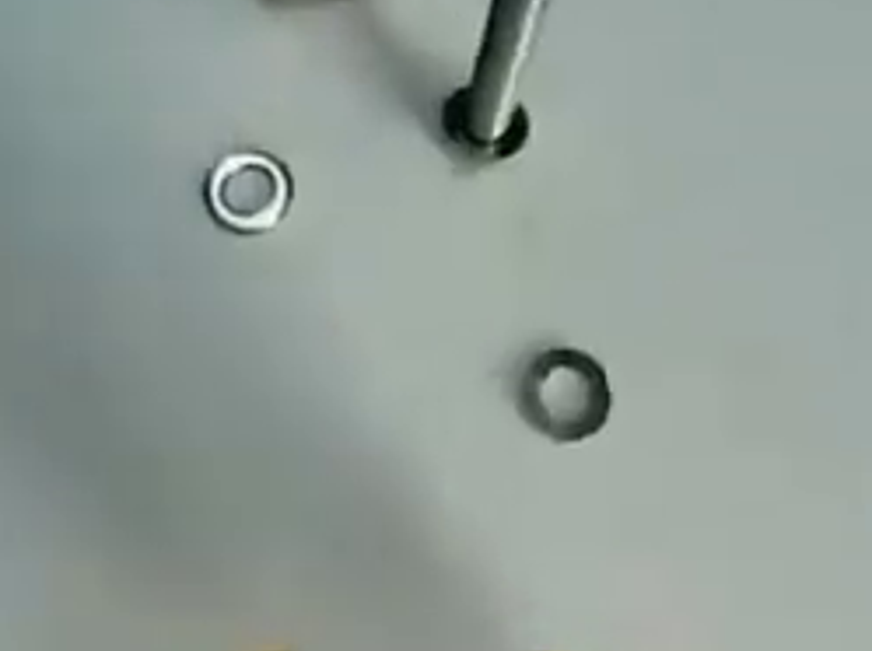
> 4 centimeters wide hole, the round metal washer seen at (579, 421) pass or not
Yes
> How far away does the round metal washer seen at (579, 421) sit from the point where this was shot? Use cm. Tell me briefly.
Maybe 14.6 centimeters.
